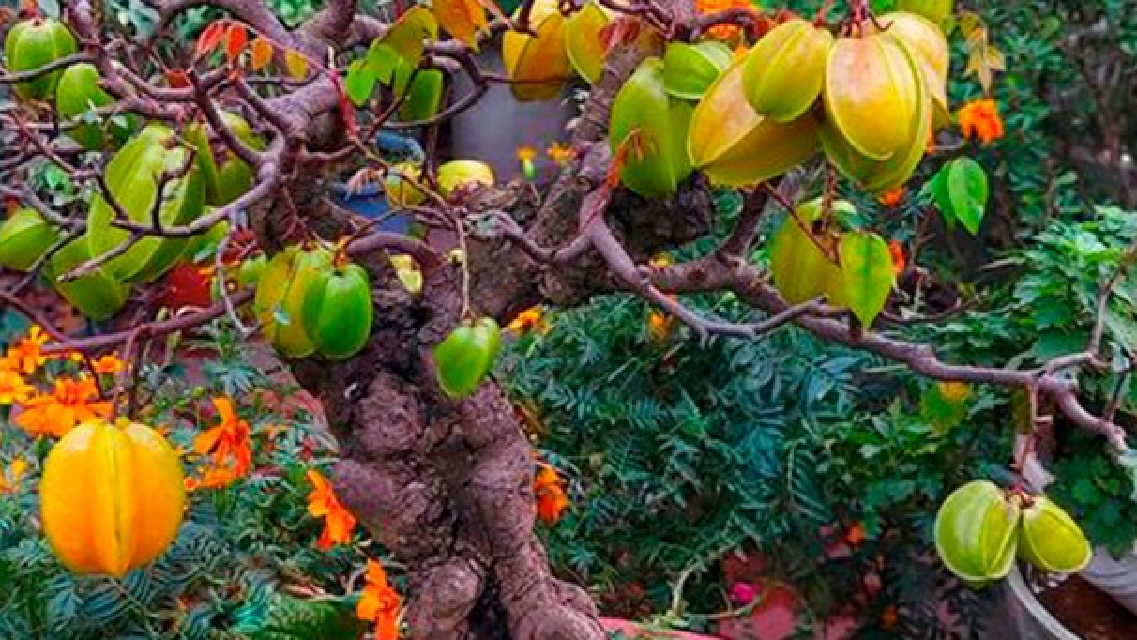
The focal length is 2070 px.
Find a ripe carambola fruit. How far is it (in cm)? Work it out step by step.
Location: (111, 498)
Opposite edges: (79, 573), (143, 425)
Size in the image = sqrt((143 - 79)^2 + (573 - 425)^2) = 161 px
Physical size: about 7.4 cm
Depth = focal length * physical size / size in the image = 2070 * 7.4 / 161 = 95.1 cm
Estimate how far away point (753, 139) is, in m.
0.864
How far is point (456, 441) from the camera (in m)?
1.169
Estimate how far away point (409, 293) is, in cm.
115.1
